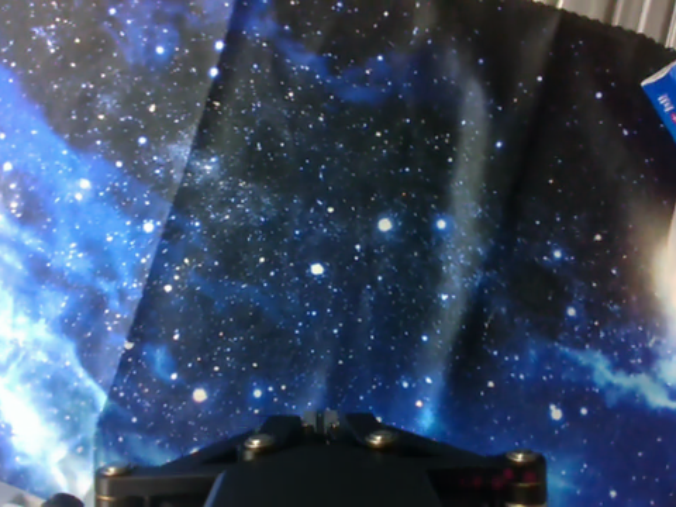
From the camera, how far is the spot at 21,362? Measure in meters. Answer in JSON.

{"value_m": 0.418}

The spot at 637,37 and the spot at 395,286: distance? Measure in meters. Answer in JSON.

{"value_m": 0.234}

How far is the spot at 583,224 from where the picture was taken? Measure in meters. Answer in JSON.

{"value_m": 0.429}

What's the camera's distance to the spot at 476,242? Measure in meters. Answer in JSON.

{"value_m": 0.424}

